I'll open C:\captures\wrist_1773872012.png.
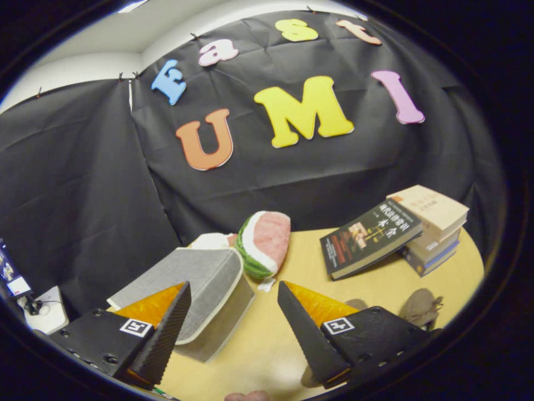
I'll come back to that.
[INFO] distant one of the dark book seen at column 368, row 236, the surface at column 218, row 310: the dark book seen at column 368, row 236
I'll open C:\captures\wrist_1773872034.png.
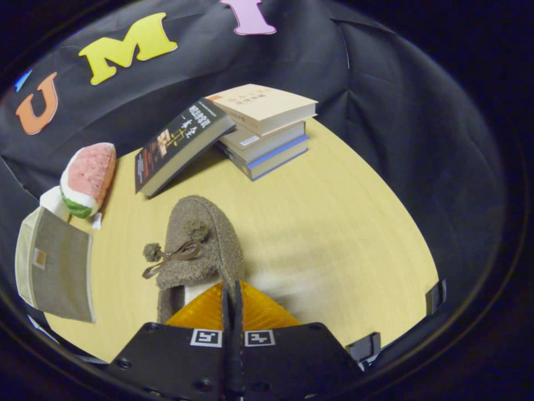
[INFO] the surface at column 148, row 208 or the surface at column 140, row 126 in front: the surface at column 148, row 208
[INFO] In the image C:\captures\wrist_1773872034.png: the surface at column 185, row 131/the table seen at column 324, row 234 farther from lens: the surface at column 185, row 131
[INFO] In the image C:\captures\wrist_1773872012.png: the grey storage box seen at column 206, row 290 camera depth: 0.256 meters
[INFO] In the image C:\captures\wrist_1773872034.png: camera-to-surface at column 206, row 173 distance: 0.384 meters
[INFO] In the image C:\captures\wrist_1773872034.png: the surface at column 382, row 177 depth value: 0.672 meters
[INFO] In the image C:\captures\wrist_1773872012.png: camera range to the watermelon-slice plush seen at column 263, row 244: 0.463 meters
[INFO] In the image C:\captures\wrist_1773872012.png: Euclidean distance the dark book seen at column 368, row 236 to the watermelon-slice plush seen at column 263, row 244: 0.281 meters
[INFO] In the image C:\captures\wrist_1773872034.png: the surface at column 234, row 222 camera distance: 0.295 meters
